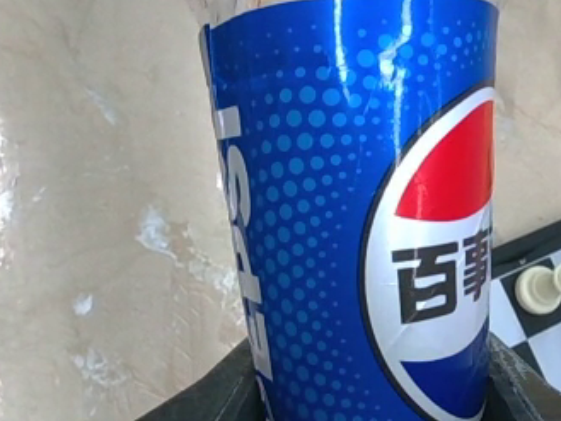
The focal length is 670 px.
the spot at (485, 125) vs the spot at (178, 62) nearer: spot at (485, 125)
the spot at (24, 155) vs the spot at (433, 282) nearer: spot at (433, 282)
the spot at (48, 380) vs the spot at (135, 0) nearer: spot at (48, 380)
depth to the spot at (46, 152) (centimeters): 35
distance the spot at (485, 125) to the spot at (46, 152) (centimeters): 29
